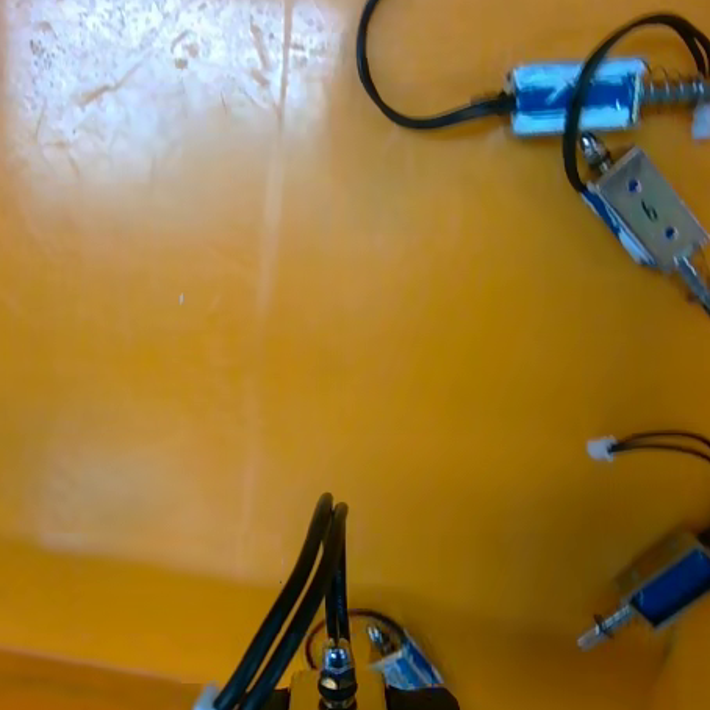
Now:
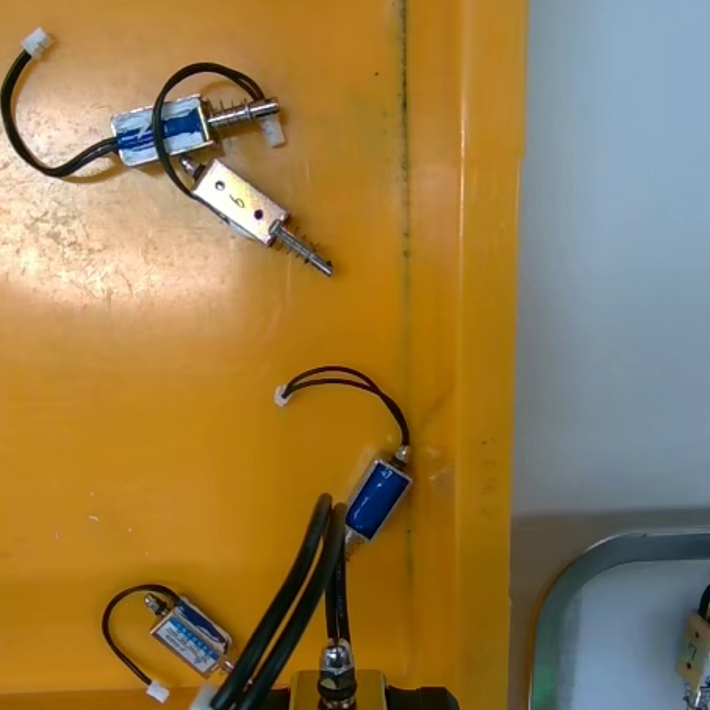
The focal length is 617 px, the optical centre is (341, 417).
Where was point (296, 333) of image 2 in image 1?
[638, 376]
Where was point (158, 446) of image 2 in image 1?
[430, 468]
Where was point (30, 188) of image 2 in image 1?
[365, 134]
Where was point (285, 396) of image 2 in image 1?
[610, 451]
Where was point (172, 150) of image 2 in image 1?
[582, 126]
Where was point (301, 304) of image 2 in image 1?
[657, 342]
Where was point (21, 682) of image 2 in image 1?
[204, 670]
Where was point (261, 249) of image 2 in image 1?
[637, 270]
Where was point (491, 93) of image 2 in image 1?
out of view
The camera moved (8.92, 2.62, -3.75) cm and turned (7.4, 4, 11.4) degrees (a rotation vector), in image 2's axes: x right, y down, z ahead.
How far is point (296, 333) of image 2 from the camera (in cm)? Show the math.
In image 1: (638, 376)
Lens distortion: small
Without the rotation = (638, 376) rotated by (-7.4, -4, -11.4) degrees = (580, 404)
Shift in x = 580 - 296 = 284 px
Pixels from centre = 580 - 341 = 239 px
Depth = (focal length * move right - pixels from centre * move ahead) / shift = (617 * 8.92 - 239 * (-3.75)) / 284 = (5503.64 - (-896.25)) / 284 = 6399.89 / 284 = 22.5 cm
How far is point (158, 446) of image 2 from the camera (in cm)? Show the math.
In image 1: (430, 468)
Lens distortion: small
Without the rotation = (430, 468) rotated by (-7.4, -4, -11.4) degrees = (404, 534)
Shift in x = 404 - 158 = 246 px
Pixels from centre = 404 - 341 = 63 px
Depth = (focal length * move right - pixels from centre * move ahead) / shift = (617 * 8.92 - 63 * (-3.75)) / 246 = (5503.64 - (-236.25)) / 246 = 5739.89 / 246 = 23.3 cm
